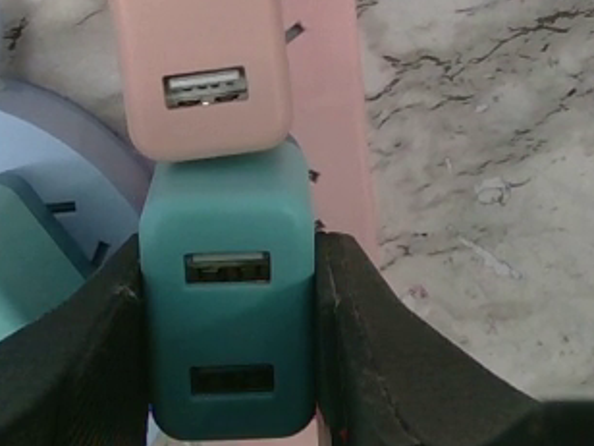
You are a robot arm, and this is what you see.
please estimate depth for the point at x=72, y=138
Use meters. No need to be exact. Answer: about 0.18 m
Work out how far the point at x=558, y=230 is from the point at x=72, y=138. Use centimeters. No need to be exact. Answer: about 12 cm
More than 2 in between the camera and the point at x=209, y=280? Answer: yes
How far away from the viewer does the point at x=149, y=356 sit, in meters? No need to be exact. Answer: about 0.12 m
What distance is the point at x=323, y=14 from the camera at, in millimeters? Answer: about 167 mm
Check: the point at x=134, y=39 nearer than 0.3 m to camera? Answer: yes
